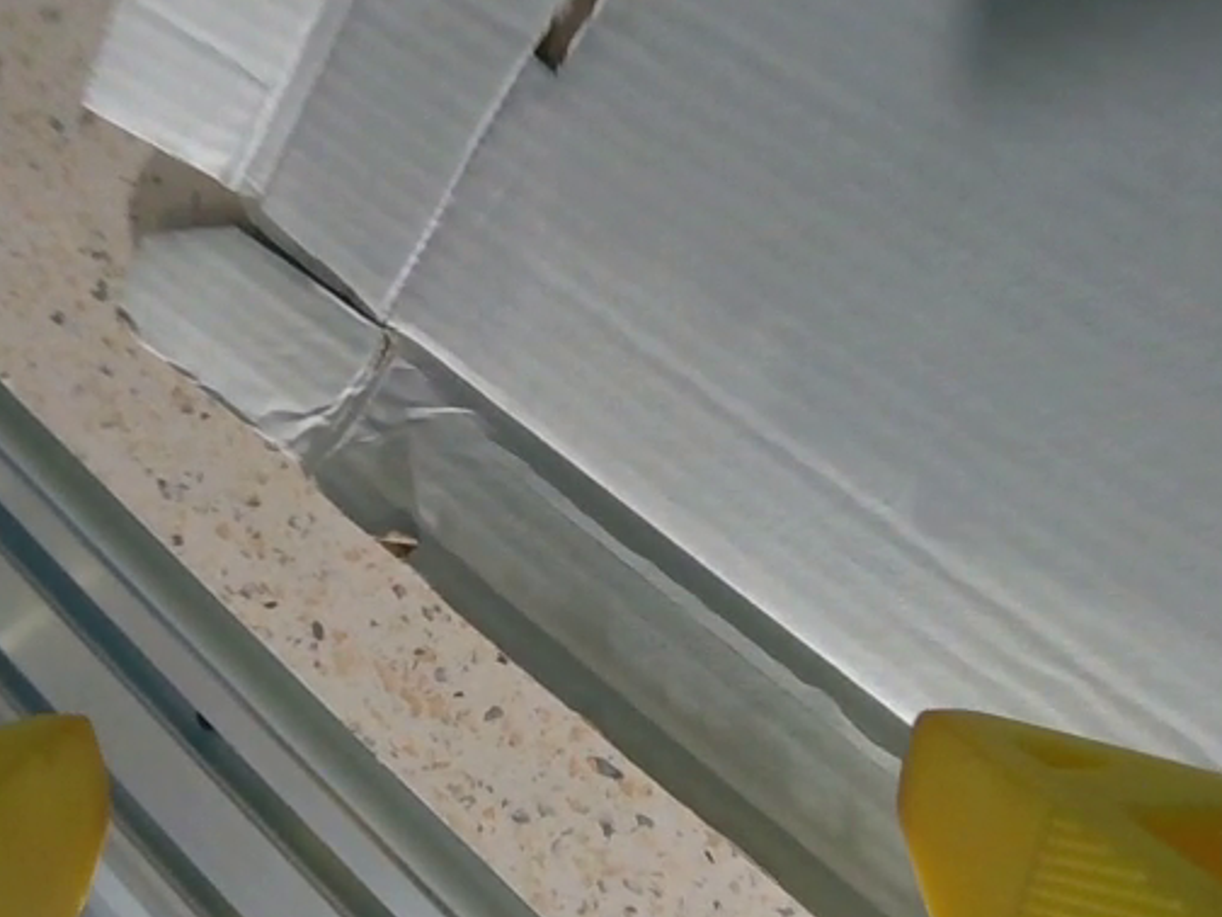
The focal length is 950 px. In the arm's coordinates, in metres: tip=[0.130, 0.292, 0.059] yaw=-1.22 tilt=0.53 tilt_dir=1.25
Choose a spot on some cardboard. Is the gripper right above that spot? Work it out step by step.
Cardboard: at (808, 394)
Where the gripper would land: (643, 604)
Error right in the image ≈ 0.021 m
Error up in the image ≈ 0.032 m
Image right, in the arm's axes = (cos(yaw), sin(yaw)) = (cos(-1.22), sin(-1.22)) = (0.344, -0.939)
Image up, in the arm's axes = (-sin(yaw), cos(yaw)) = (0.939, 0.344)
Move = error right · image right + error up · image up = 0.021 · (0.344, -0.939) + 0.032 · (0.939, 0.344) = (0.037, -0.009) m
New position = tip + move = (0.130, 0.292) + (0.037, -0.009) = (0.167, 0.283) m
Length of the move = √(0.037² + (-0.009)²) = 0.038 m
Lined up (within 0.02 m)? 0.038 ≥ 0.02, so no
